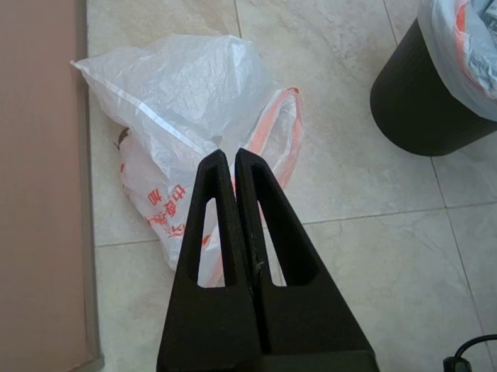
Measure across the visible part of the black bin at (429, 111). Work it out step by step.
Real span ~ 18.0 cm
Opposite edges: (387, 62), (460, 147)
Apparent span = sqrt((460 - 387)**2 + (147 - 62)**2) = 112 px
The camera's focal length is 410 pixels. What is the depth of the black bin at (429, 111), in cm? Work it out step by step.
Depth = focal length * real span / apparent span = 410 * 18.0 / 112 = 65.9 cm
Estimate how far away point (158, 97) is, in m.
0.564
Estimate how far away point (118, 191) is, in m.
0.685
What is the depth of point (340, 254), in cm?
68.0
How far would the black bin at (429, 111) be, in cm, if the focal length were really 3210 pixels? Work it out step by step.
Depth = focal length * real span / apparent span = 3210 * 18.0 / 112 = 515.9 cm
